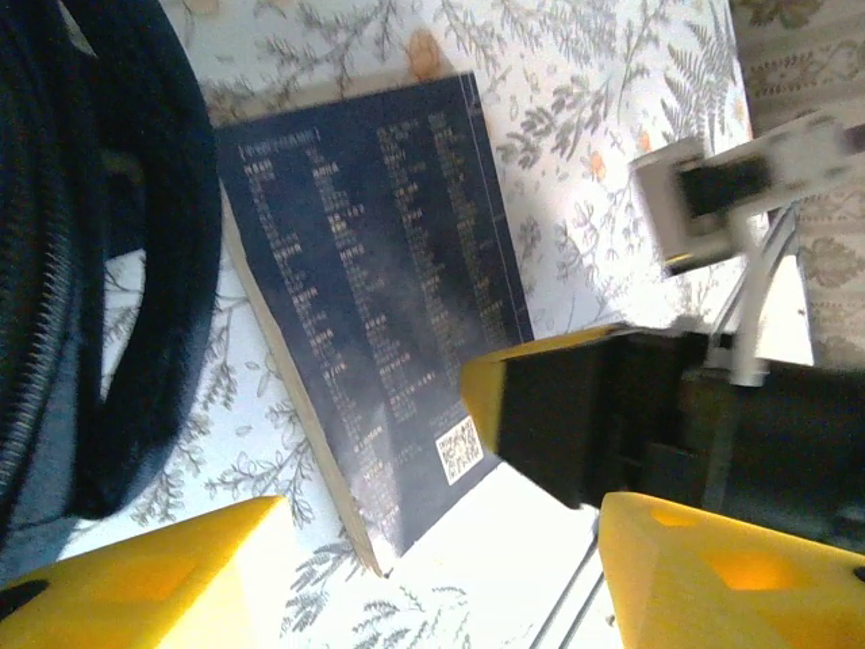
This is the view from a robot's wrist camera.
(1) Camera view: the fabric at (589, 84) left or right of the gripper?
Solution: Right.
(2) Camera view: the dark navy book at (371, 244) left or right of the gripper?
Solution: Left.
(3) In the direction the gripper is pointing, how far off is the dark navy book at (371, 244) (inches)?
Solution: About 5.2 in.
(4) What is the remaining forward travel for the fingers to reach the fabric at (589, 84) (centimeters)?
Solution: About 26.6 cm.
